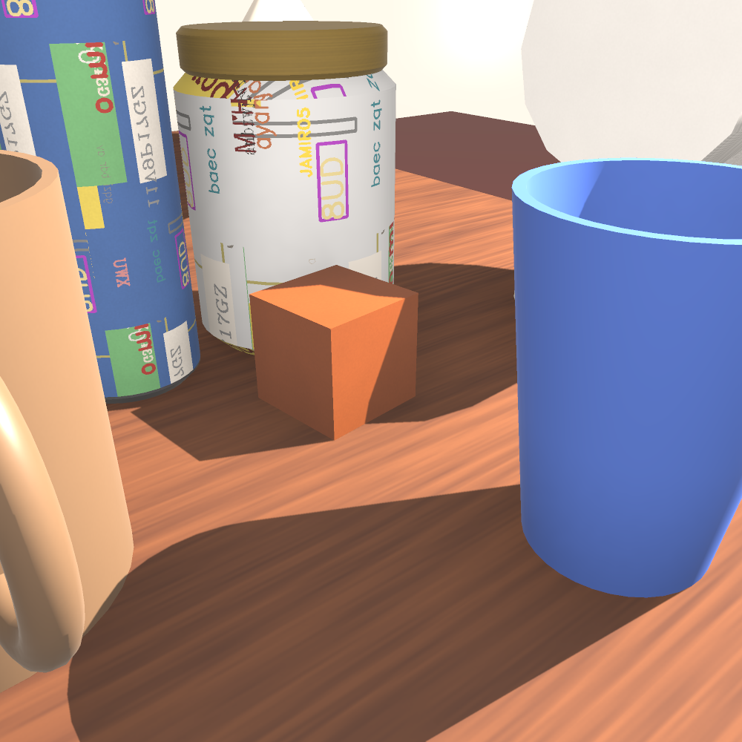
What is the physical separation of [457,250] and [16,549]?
0.327 meters

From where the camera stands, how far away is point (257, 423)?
0.243 m

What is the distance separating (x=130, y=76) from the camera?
0.211 metres

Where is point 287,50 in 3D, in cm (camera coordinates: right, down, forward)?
(-2.7, -10.2, 23.0)

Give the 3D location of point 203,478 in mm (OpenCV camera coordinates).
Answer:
(-50, 32, 216)

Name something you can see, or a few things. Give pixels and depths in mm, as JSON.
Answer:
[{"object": "block", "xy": [335, 348], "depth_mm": 219}]

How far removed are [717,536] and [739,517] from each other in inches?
1.47

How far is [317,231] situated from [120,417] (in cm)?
9.4

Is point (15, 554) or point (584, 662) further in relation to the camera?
point (584, 662)

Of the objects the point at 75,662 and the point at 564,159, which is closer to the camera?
the point at 75,662

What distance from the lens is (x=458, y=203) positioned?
0.487 m

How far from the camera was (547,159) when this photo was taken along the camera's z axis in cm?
447.2

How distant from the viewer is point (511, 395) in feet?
0.849

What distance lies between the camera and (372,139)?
25.5 centimetres

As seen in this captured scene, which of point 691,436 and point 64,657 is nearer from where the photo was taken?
point 64,657

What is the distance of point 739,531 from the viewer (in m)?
0.194

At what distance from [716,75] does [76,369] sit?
20.8 cm

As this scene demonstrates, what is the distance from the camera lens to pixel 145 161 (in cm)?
22.3
